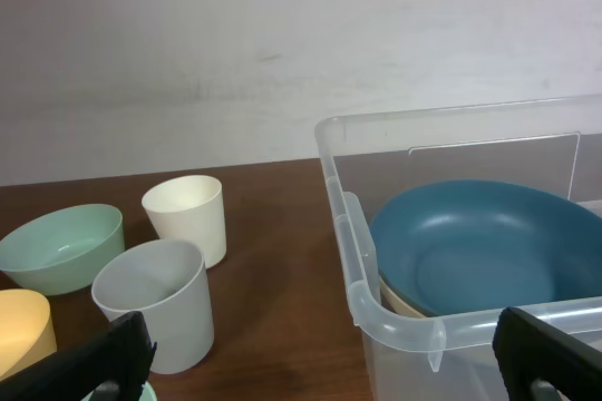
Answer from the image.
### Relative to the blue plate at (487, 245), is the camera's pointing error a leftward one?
Yes

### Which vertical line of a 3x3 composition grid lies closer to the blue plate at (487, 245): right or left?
Right

